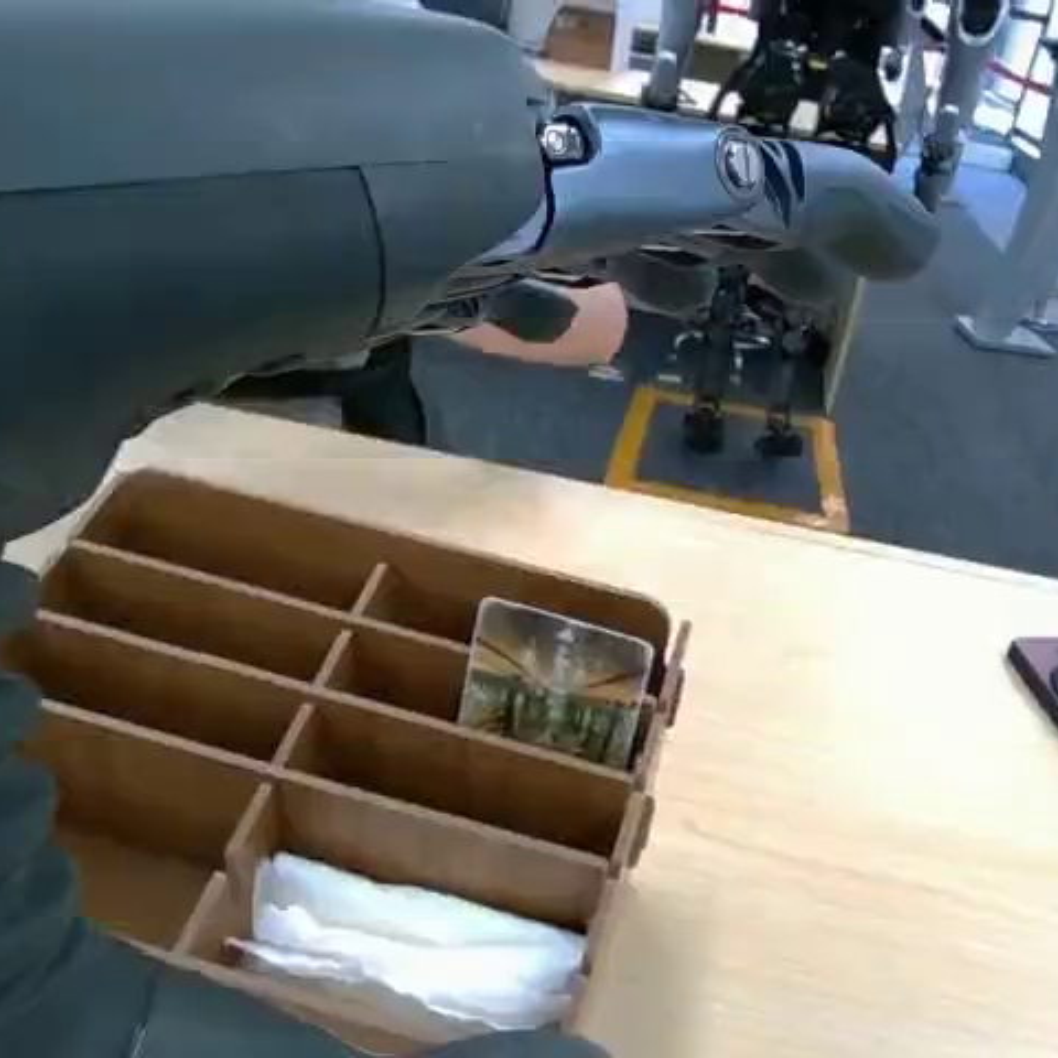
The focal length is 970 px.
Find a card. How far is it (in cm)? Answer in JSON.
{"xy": [556, 679], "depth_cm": 28.1}
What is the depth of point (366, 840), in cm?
26.1
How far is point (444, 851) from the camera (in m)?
0.26
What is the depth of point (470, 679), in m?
0.28
